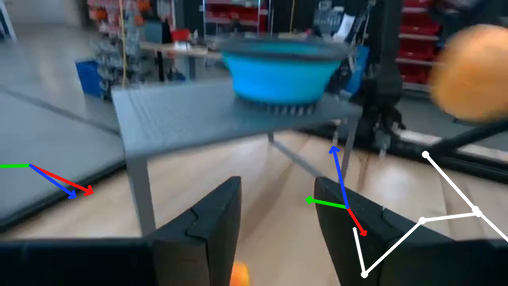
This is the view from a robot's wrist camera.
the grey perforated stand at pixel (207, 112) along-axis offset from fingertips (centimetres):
23.2
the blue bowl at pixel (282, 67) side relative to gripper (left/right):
right
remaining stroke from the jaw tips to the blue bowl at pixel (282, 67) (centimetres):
23.6
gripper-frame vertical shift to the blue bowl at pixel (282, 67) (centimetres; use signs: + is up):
+3.8
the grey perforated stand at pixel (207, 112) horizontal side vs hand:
left
